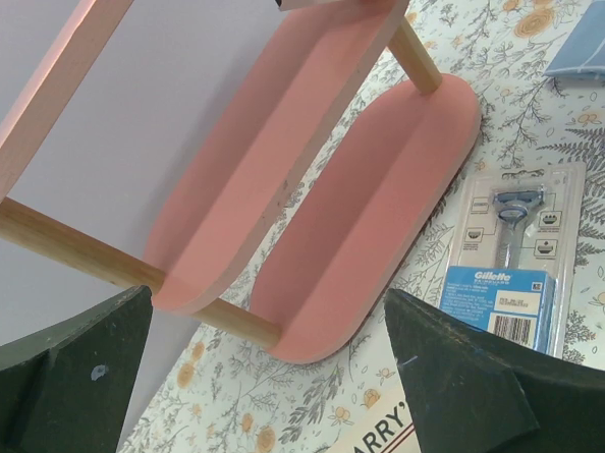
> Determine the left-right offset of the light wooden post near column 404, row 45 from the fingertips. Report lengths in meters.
0.144 m right
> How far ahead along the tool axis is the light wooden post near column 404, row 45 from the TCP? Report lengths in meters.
0.363 m
